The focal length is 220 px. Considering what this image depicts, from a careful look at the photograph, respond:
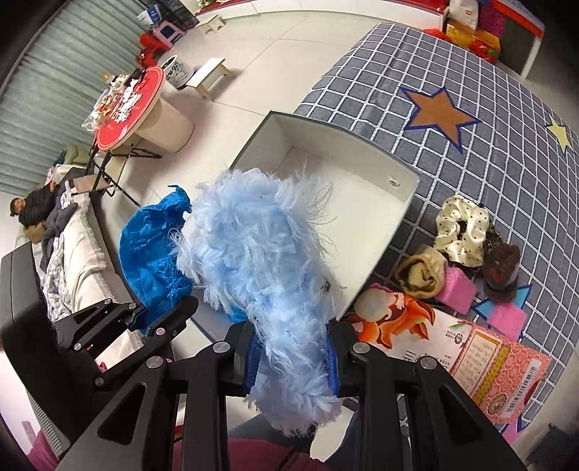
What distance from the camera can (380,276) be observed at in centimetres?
28.2

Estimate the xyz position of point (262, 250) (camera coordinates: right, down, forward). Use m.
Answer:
(-0.013, 0.002, 0.102)

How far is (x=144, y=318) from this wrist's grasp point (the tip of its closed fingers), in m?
0.121

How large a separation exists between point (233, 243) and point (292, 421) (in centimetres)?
9.8

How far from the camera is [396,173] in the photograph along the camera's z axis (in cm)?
22.6

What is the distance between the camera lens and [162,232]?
0.175m

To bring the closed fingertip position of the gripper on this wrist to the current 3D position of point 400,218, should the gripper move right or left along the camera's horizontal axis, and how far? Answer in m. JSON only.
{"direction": "right", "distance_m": 0.107}

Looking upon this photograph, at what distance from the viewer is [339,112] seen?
1.057 ft

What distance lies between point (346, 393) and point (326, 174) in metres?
0.299

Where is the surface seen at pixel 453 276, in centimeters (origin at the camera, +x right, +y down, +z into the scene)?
(18.9, 3.5, 20.8)

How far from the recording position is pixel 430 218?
0.881 ft

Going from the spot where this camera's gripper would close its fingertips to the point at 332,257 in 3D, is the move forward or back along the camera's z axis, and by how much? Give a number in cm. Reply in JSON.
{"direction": "forward", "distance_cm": 17.4}

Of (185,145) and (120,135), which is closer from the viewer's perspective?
(120,135)

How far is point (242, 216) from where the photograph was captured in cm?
10.2

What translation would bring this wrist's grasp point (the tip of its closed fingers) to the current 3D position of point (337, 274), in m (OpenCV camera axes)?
(0.061, 0.002, 0.171)

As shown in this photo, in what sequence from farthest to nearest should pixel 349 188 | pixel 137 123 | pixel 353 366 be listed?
pixel 137 123
pixel 349 188
pixel 353 366

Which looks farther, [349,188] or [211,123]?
[211,123]

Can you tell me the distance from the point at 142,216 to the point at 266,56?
162.6 cm

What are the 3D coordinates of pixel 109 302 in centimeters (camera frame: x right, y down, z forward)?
(-15.2, 4.7, 13.6)

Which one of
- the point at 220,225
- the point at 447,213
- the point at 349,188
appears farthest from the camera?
the point at 349,188

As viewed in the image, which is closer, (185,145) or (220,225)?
(220,225)

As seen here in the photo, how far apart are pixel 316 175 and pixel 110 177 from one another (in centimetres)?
151.9

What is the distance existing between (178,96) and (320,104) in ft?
5.750

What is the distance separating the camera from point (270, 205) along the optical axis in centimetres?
10.5

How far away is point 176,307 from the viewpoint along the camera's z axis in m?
0.154

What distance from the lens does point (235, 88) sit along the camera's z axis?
116.4 centimetres

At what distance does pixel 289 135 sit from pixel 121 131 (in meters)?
1.211
